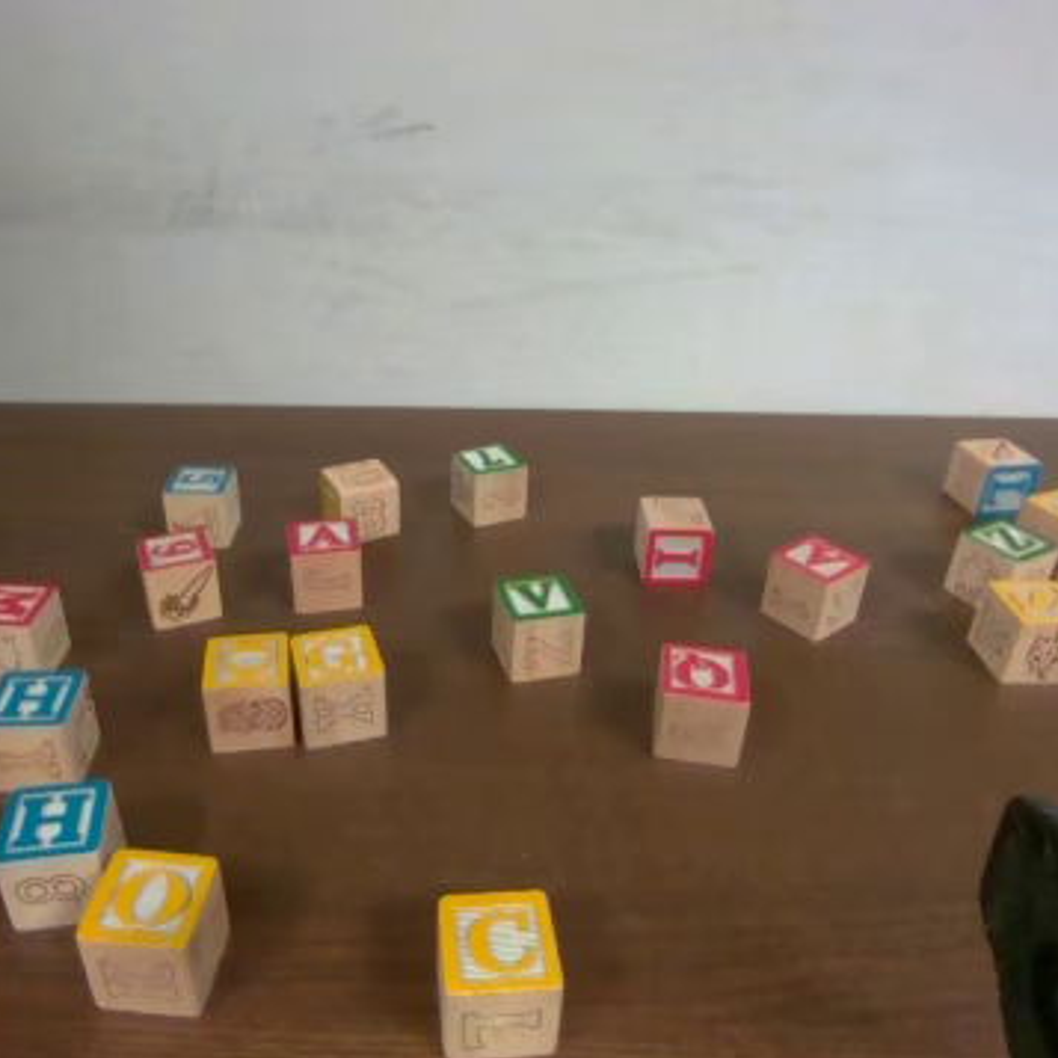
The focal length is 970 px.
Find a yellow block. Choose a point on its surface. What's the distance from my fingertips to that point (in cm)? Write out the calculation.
Where the fingertips would meet: at (442, 875), depth ~ 9.5 cm
Yellow block: at (499, 958), depth ~ 24.2 cm
Forward = object depth - fingertip depth = 24.2 - 9.5 = 14.7 cm
Right of the fingertips ~ 1.3 cm
Down from the fingertips ~ 7.3 cm
Total distance = sqrt(forward**2 + right**2 + down**2) = sqrt(14.7**2 + 1.3**2 + 7.3**2) = 16.5 cm
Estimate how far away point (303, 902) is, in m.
0.296
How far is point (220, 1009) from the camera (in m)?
0.265
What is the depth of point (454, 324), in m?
0.620
